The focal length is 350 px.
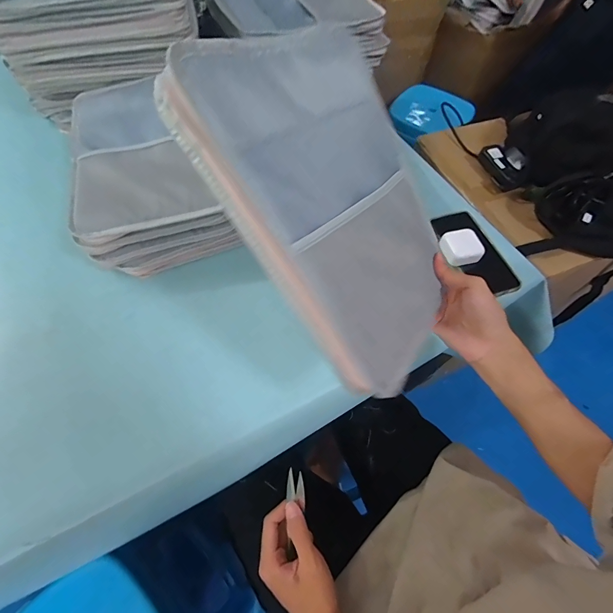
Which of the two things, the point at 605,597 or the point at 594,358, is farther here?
the point at 594,358

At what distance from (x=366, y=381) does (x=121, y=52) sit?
68.6 cm

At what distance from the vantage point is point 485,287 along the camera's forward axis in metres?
0.393

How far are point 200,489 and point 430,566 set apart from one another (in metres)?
0.336

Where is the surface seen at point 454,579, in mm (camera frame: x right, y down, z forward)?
(185, 341, 434)

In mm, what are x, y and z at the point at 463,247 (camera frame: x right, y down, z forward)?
(240, -90, 529)

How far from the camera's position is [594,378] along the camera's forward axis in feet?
4.031

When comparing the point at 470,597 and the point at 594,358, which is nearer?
the point at 470,597

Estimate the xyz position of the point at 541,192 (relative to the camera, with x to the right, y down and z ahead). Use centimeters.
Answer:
(45.1, -21.9, 66.6)

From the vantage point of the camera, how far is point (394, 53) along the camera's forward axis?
130.4 centimetres

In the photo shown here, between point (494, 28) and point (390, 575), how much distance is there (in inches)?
73.05

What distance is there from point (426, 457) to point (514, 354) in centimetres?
28.9

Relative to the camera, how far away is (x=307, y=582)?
379mm

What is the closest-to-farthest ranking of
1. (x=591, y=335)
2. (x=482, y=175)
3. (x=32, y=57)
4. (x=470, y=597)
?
(x=470, y=597), (x=32, y=57), (x=482, y=175), (x=591, y=335)

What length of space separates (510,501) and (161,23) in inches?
35.58

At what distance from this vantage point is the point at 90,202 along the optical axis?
1.512ft

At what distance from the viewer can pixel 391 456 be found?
1.937 ft

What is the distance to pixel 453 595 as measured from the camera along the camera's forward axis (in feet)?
1.388

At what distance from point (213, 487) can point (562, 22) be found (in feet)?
5.295

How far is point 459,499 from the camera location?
491 millimetres

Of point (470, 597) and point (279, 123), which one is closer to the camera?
point (279, 123)

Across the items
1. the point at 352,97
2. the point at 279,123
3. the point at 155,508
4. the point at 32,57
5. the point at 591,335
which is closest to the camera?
the point at 279,123

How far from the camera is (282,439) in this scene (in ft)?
1.777
